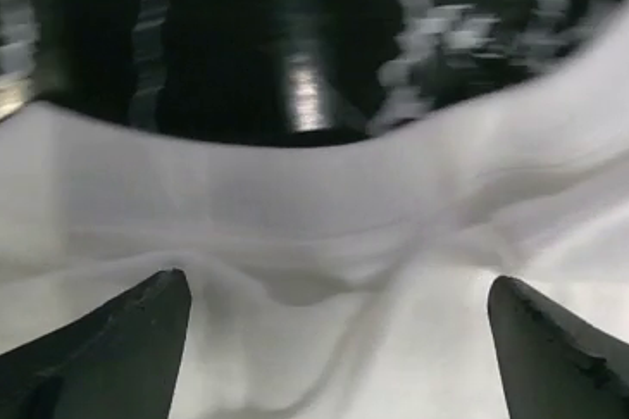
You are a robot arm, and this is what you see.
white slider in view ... false
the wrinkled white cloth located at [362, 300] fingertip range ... 0.013 meters
